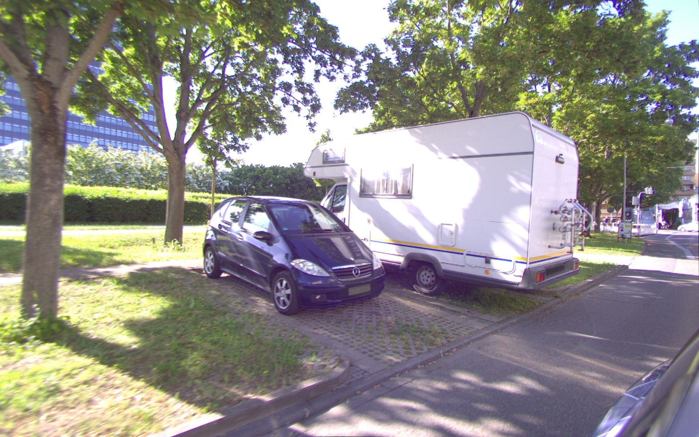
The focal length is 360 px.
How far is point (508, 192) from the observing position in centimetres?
535

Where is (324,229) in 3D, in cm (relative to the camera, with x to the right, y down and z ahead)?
(-32, 23, 572)

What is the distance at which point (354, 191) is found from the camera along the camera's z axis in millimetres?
7687

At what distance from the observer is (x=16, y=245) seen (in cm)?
863

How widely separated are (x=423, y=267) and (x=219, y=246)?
3.74 metres

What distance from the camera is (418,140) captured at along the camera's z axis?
6.47m

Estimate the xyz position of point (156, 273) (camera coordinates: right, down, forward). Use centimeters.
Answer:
(-342, 103, 654)

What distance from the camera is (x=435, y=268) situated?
254 inches

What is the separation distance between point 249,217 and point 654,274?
1060 centimetres

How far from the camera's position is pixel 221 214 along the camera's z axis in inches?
272

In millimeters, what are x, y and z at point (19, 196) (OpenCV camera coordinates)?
(-14097, -727, 15633)

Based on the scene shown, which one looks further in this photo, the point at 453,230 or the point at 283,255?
the point at 453,230

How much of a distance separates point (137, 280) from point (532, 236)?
624cm

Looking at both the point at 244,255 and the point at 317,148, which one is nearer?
the point at 244,255

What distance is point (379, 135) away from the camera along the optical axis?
7.17m

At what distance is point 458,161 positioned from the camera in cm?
591

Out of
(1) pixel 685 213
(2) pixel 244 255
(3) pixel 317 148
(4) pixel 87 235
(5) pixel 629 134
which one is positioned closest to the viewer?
(2) pixel 244 255

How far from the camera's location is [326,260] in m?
5.01

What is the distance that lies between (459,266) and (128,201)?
18.9 m

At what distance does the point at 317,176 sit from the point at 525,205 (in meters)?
4.74

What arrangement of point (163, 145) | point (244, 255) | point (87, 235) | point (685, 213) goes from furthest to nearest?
point (685, 213) > point (87, 235) > point (163, 145) > point (244, 255)

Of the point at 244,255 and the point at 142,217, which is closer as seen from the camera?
the point at 244,255

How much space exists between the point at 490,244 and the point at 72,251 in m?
8.85
